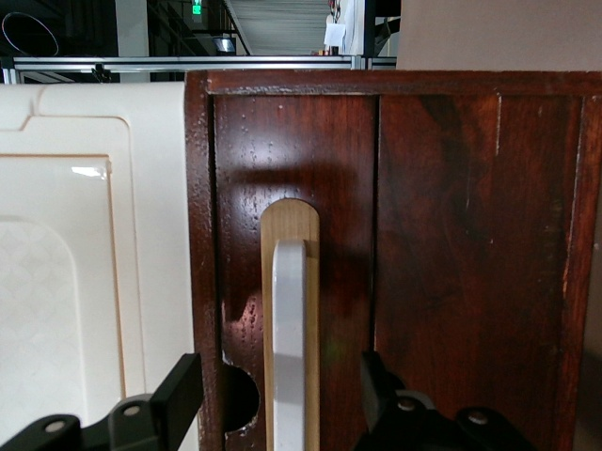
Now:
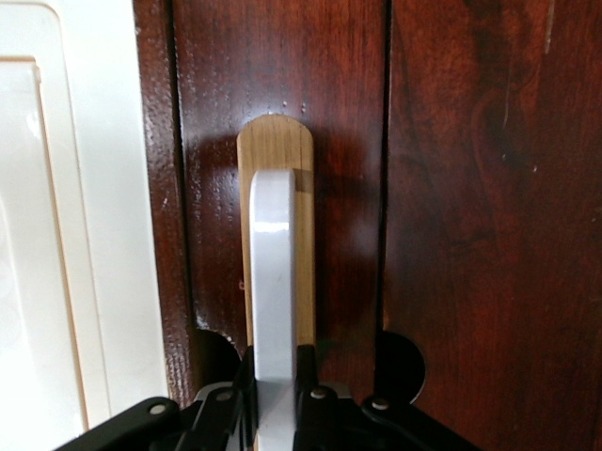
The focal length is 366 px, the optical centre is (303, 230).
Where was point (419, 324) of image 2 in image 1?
[403, 362]
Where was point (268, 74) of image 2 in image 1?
[285, 169]
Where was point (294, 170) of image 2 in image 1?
[305, 241]
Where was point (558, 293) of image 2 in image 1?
[514, 338]
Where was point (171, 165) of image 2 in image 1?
[208, 236]
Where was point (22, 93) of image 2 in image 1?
[96, 180]
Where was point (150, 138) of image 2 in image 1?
[193, 215]
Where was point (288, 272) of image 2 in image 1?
[300, 324]
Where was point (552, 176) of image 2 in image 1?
[505, 246]
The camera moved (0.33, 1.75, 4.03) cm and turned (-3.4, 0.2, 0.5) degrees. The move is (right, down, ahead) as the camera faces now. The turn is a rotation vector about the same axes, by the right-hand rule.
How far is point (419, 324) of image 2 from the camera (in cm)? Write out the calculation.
Same point in image 1: (403, 362)
Lens distortion: small
Corrected for the turn = (403, 362) rotated by (3.4, -0.2, -0.5) degrees = (401, 337)
Shift in x = 401 - 419 = -18 px
Pixels from centre = 401 - 303 = 98 px
Depth = (focal length * move right - pixels from centre * move ahead) / shift = (366 * 0.33 - 98 * 4.03) / (-18) = (120.78 - 394.94) / (-18) = -274.16 / (-18) = 15.2 cm
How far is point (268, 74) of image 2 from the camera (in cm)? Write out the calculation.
Same point in image 1: (285, 169)
Lens distortion: small
Corrected for the turn = (285, 169) rotated by (3.4, -0.2, -0.5) degrees = (283, 147)
Shift in y = 147 - 74 = 73 px
Pixels from centre = 147 - 230 = -83 px
Depth = (focal length * move down - pixels from centre * move ahead) / shift = (366 * 1.75 - (-83) * 4.03) / 73 = (640.5 - (-334.49)) / 73 = 974.99 / 73 = 13.4 cm
